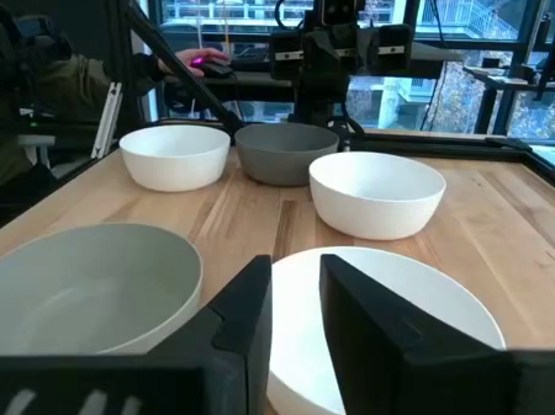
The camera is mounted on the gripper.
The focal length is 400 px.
To come in line with the gripper, the white bowl seen at 376,190 has to travel across the image to the left.
Since the grey bowl seen at 281,163 won't move, the white bowl seen at 376,190 must go to the left in the image to meet it.
